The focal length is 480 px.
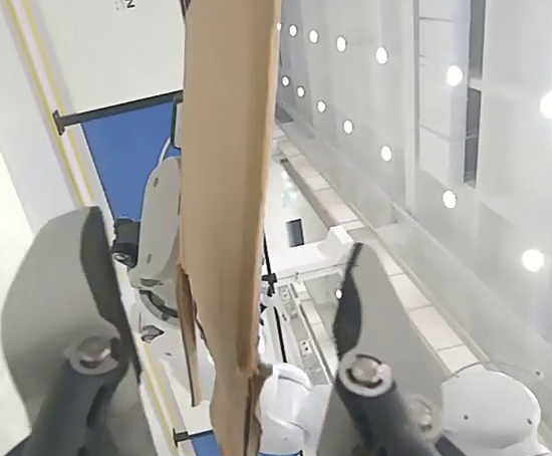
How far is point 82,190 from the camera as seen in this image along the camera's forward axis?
3149 millimetres

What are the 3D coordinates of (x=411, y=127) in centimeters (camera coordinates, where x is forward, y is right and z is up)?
(646.9, 176.2, 130.6)

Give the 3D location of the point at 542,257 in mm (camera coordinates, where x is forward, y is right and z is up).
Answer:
(5056, 2721, -304)

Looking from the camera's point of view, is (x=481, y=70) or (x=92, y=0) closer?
(x=92, y=0)

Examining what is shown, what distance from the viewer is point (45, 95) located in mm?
2820

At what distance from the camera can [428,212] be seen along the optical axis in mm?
6595

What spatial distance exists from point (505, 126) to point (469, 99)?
24.92 inches

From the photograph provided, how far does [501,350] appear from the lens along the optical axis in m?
5.704

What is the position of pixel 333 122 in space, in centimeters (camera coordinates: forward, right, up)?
(819.1, 94.9, 175.1)

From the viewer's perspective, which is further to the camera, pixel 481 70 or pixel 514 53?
pixel 481 70

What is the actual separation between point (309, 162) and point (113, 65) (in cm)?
586.2

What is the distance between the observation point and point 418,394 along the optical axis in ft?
0.295

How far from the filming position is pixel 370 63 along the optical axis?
701.8cm

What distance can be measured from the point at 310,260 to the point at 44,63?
5222 mm

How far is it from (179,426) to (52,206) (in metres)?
2.523

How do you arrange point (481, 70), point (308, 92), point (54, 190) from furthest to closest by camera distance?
point (308, 92) > point (481, 70) > point (54, 190)

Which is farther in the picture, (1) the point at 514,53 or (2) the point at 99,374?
(1) the point at 514,53

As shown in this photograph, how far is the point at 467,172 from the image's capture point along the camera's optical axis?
19.332 ft

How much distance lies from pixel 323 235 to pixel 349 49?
2.828 meters

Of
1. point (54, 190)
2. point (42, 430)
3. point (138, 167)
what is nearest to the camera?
point (42, 430)

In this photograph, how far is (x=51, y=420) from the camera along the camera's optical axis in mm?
73

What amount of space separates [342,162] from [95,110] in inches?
222.87

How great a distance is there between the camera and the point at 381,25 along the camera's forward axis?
663.2 cm
